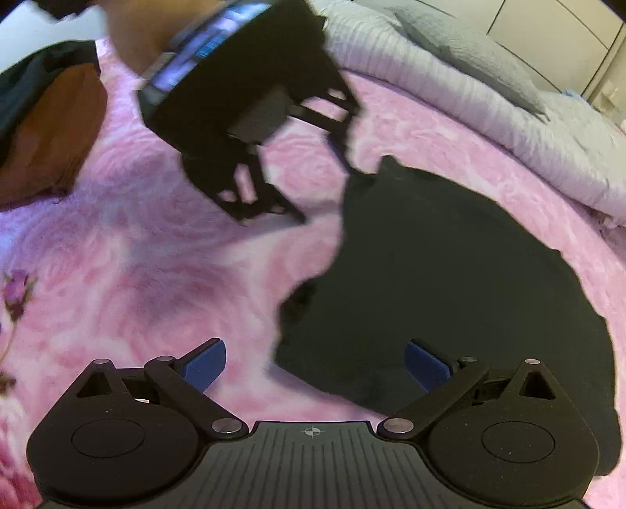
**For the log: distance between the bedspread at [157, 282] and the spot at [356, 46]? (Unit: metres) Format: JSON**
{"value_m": 0.588}

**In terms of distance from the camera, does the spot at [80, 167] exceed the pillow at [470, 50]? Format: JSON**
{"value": false}

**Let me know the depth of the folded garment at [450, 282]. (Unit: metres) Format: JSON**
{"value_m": 0.241}

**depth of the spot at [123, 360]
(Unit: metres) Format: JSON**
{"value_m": 0.150}

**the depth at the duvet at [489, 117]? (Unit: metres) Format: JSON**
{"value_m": 0.481}

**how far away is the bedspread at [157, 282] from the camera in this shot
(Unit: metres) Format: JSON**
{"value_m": 0.184}

